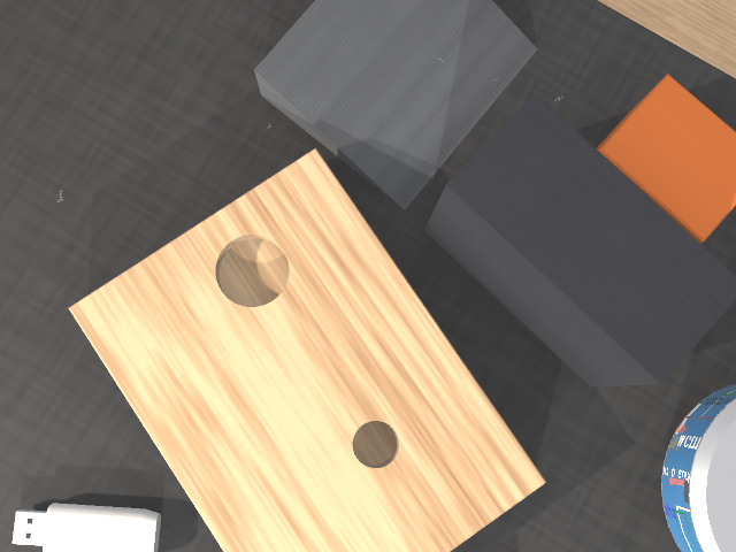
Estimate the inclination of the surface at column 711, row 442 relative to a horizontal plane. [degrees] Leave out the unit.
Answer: 44
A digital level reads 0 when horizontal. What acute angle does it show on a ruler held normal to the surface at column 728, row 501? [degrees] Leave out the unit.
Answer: 90
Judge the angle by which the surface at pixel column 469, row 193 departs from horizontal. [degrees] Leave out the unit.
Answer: 0
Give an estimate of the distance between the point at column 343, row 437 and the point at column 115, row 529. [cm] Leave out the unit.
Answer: 9.2
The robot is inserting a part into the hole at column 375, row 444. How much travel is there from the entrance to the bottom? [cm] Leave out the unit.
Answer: 1.7
